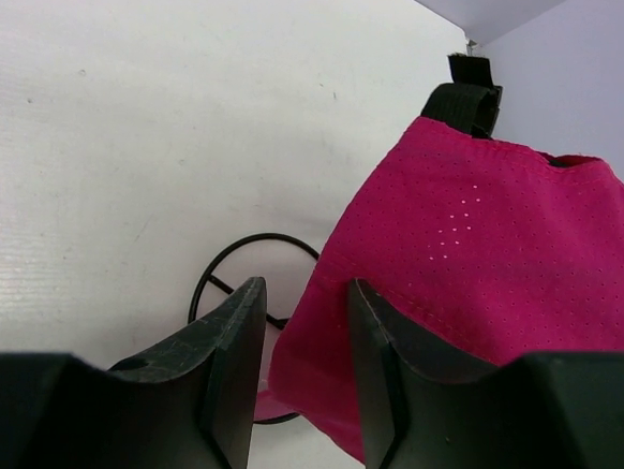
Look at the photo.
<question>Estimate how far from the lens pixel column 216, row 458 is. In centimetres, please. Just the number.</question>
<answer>7.6</answer>
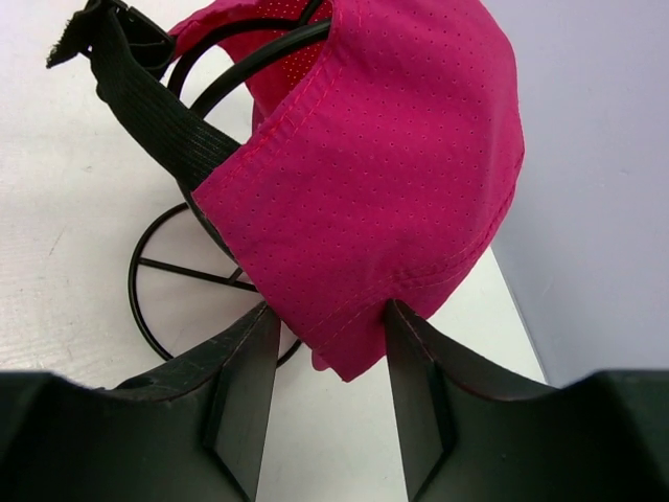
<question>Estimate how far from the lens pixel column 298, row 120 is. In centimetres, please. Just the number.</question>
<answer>10.8</answer>
